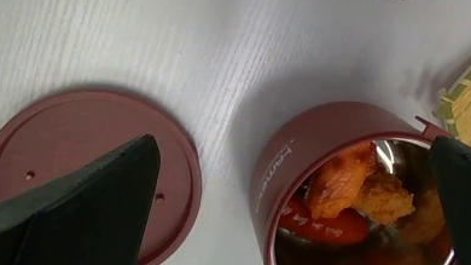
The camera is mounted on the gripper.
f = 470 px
> fingertips to the red sausage, forward component along the tool axis only (centimeters)? No need to be exact. Say it as you would aloud.
Seven centimetres
> What's the forward offset of the red lid at (67,130) from the fingertips along the tool axis (centimeters)? No need to be exact. Say it as you would aloud.
Ten centimetres
> left shift needed to align gripper with the red lid at (67,130)? (yes/no)
Yes
> Which side of the fingers is the red sausage on, and how far over (centimeters)? No need to be exact. Say it as you would aloud.
Four centimetres right
